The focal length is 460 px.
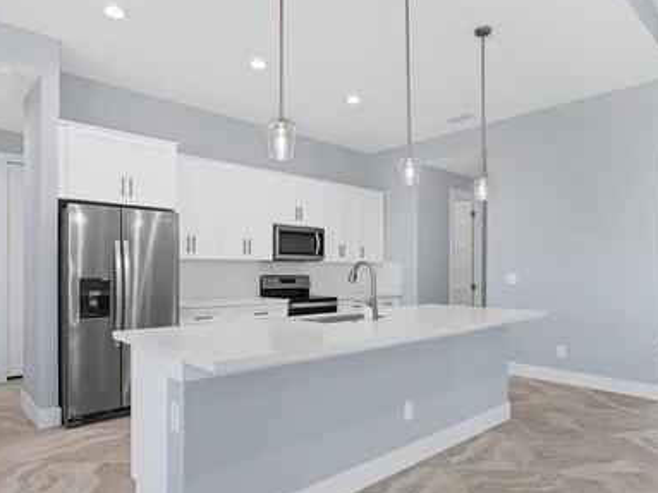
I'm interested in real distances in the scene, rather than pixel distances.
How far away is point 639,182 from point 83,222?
485 centimetres

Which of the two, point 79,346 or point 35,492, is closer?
point 35,492

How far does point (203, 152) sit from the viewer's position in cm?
512

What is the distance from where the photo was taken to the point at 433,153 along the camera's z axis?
6.08 m

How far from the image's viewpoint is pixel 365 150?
674cm

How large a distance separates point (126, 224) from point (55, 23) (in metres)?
1.47

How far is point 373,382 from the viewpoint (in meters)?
2.60

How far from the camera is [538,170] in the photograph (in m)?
5.06

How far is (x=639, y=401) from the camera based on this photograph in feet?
13.4

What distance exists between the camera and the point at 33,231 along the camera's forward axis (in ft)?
12.0

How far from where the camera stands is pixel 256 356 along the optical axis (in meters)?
1.65

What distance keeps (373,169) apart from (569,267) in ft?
10.1

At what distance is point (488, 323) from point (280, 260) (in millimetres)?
3062

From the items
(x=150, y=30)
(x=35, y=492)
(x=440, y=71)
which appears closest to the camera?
(x=35, y=492)

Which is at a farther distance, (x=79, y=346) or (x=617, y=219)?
(x=617, y=219)

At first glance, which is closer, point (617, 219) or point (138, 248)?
point (138, 248)

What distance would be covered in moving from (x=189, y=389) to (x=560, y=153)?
4541mm

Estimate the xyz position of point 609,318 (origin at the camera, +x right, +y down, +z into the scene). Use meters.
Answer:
(2.74, 0.71, 4.45)

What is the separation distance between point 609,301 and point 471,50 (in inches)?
108

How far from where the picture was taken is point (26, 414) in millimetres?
3732

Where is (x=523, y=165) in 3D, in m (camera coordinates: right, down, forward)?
(2.18, -0.89, 5.19)

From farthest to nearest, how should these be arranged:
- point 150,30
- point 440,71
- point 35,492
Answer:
1. point 440,71
2. point 150,30
3. point 35,492

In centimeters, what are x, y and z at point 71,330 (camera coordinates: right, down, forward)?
(-192, 64, 346)
